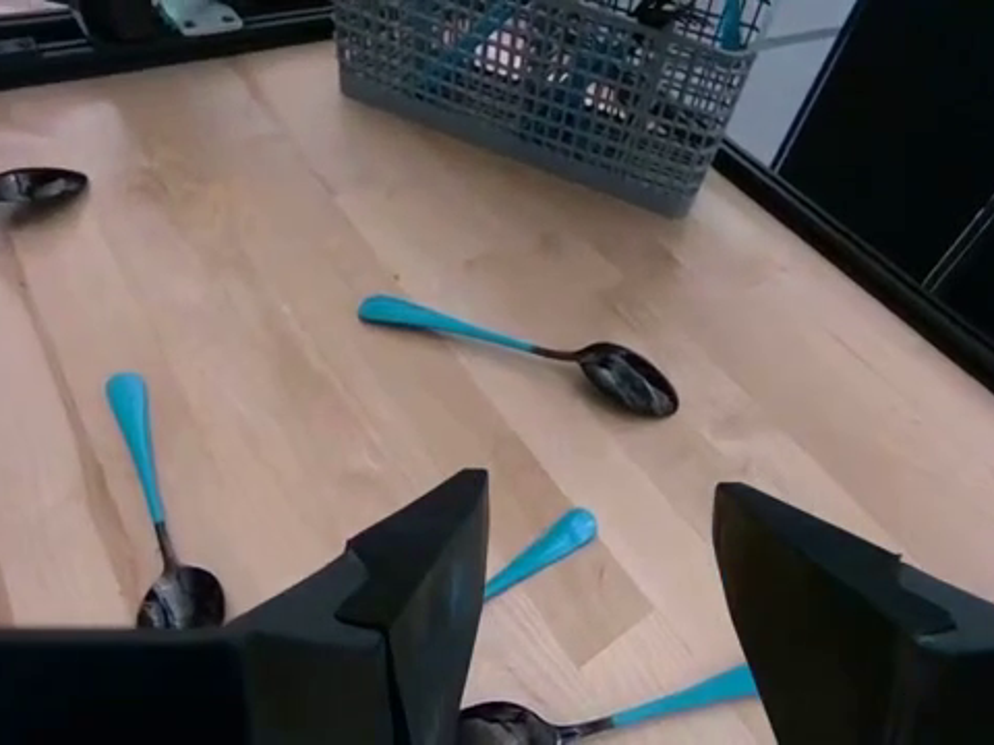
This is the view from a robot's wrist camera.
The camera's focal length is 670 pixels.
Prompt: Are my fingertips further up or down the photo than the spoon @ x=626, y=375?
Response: Down

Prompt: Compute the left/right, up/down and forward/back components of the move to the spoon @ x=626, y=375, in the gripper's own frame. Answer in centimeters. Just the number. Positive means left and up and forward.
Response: [-3.6, -8.2, 27.3]

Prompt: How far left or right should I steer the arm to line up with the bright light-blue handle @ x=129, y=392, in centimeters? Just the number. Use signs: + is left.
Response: 22.8

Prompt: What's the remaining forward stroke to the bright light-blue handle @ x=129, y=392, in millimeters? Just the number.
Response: 226

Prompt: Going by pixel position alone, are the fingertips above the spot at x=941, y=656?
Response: Yes

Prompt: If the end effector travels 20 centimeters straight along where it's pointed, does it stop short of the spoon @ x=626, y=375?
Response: Yes

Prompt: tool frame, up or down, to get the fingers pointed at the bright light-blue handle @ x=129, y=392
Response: down

